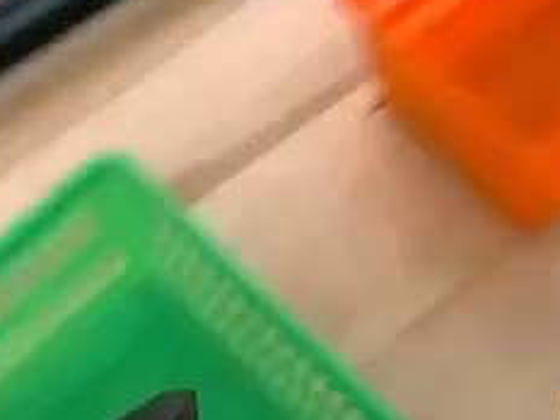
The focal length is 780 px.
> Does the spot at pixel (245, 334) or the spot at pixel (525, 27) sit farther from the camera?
The spot at pixel (525, 27).
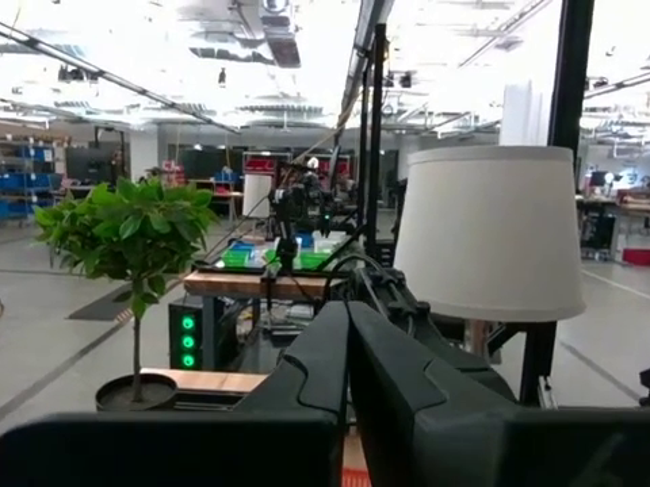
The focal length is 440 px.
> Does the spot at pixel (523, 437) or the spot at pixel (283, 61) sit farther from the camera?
The spot at pixel (283, 61).
